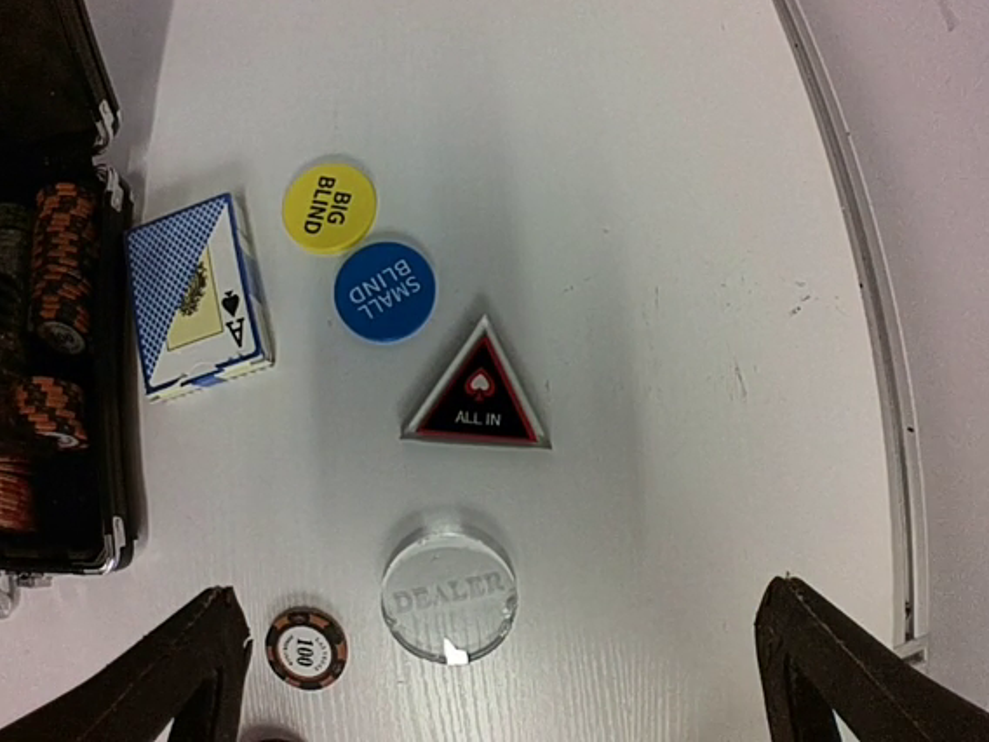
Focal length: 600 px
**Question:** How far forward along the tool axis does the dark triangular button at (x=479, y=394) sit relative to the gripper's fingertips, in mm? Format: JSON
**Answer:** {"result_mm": 173}

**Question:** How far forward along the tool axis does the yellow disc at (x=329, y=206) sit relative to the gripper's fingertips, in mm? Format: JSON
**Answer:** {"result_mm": 233}

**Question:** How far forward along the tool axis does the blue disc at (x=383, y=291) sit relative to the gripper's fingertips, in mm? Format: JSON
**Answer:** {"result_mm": 205}

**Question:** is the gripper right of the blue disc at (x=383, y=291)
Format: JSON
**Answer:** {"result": true}

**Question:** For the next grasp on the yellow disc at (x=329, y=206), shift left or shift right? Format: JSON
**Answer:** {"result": "left"}

